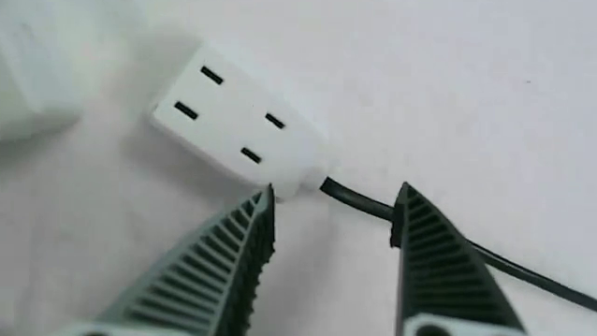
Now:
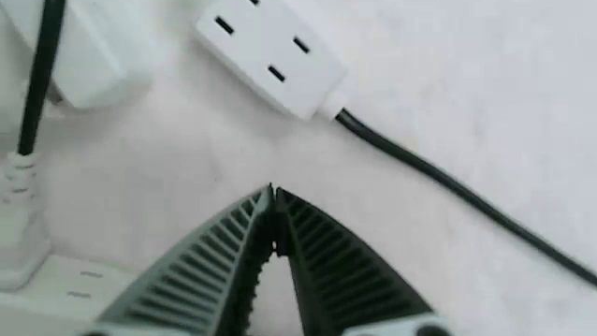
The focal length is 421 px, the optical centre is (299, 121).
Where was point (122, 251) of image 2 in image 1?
[9, 311]
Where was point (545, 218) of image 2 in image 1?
hidden
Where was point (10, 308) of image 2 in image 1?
out of view
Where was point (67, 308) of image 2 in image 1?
out of view
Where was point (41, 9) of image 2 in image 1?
out of view
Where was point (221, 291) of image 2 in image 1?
on the gripper
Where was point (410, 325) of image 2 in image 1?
on the gripper
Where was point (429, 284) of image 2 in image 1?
out of view
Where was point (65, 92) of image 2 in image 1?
out of view
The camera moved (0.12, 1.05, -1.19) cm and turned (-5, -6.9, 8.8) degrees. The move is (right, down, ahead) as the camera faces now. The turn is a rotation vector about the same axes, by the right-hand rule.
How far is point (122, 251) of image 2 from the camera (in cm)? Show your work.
Same point in image 1: (9, 311)
Lens distortion: small
Without the rotation = (9, 311) rotated by (5, 6.9, -8.8) degrees = (113, 291)
Shift in y = 291 − 251 = 40 px
Pixels from centre = 291 − 121 = 170 px
Depth = (focal length × move down − pixels from centre × move ahead) / shift = (421 × 1.05 − 170 × (-1.19)) / 40 = (442.05 − (-202.3)) / 40 = 644.35 / 40 = 16.1 cm
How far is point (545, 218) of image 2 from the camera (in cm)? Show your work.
Same point in image 1: hidden, so can't triangulate
Depth by eye ≈ 17.0 cm
